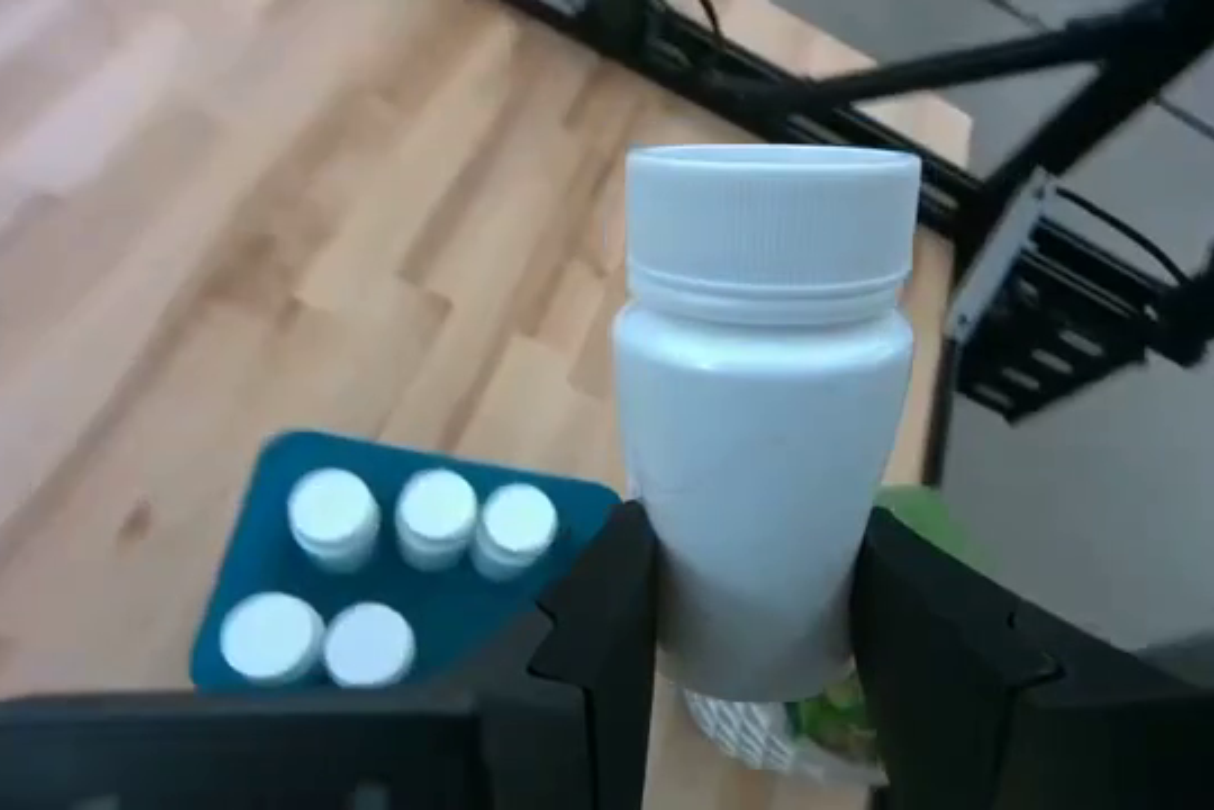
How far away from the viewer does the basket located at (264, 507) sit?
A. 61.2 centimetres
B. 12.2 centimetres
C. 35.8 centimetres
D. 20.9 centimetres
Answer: C. 35.8 centimetres
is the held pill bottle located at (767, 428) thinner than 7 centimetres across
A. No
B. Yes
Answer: B. Yes
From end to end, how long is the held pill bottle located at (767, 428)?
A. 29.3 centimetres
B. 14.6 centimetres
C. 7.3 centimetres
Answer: C. 7.3 centimetres
